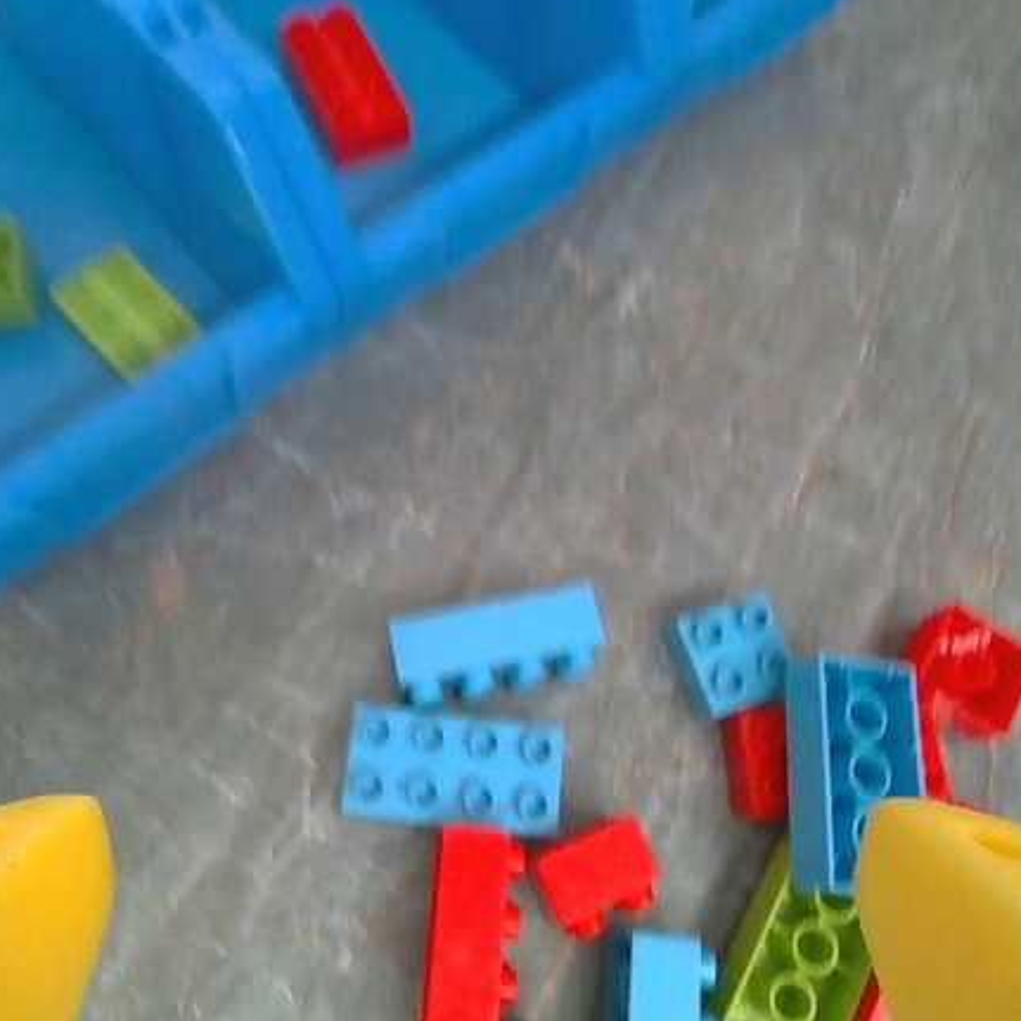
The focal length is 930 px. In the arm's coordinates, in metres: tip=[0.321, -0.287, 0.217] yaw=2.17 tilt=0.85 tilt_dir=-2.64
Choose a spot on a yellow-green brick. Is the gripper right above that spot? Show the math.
Yellow-green brick: pixel (794, 977)
Where the gripper would land: (414, 870)
Gap right in the image ≈ 0.107 m
Gap up in the image ≈ -0.028 m
Image right, in the arm's axes = (cos(yaw), sin(yaw)) = (cos(2.17), sin(2.17)) = (-0.564, 0.826)
Image up, in the arm's axes = (-sin(yaw), cos(yaw)) = (-0.826, -0.564)
Move = gap right · image right + gap up · image up = 0.107 · (-0.564, 0.826) + (-0.028) · (-0.826, -0.564) = (-0.037, 0.104) m
Goal = tip + move = (0.321, -0.287) + (-0.037, 0.104) = (0.284, -0.183) m
Length of the move = √((-0.037)² + 0.104²) = 0.110 m
Lined up (within 0.02 m)? 0.110 ≥ 0.02, so no
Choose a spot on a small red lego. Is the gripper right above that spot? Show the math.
Small red lego: pixel (605, 870)
Where the gripper would land: (414, 870)
Gap right in the image ≈ 0.052 m
Gap up in the image ≈ 0.000 m
Image right, in the arm's axes = (cos(yaw), sin(yaw)) = (cos(2.17), sin(2.17)) = (-0.564, 0.826)
Image up, in the arm's axes = (-sin(yaw), cos(yaw)) = (-0.826, -0.564)
Move = gap right · image right + gap up · image up = 0.052 · (-0.564, 0.826) + 0.000 · (-0.826, -0.564) = (-0.029, 0.043) m
Goal = tip + move = (0.321, -0.287) + (-0.029, 0.043) = (0.292, -0.244) m
Length of the move = √((-0.029)² + 0.043²) = 0.052 m
Lined up (within 0.02 m)? 0.052 ≥ 0.02, so no
